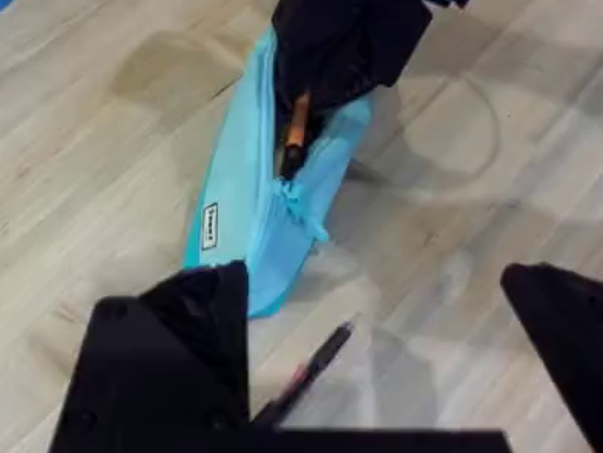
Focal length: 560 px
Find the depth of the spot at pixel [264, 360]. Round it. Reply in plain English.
The range from the camera to the spot at pixel [264, 360] is 0.41 m.
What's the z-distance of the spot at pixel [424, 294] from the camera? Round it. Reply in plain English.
The spot at pixel [424, 294] appears at a camera distance of 0.44 m.
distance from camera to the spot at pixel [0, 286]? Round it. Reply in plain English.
Relative to the camera, the spot at pixel [0, 286] sits at a depth of 0.39 m.
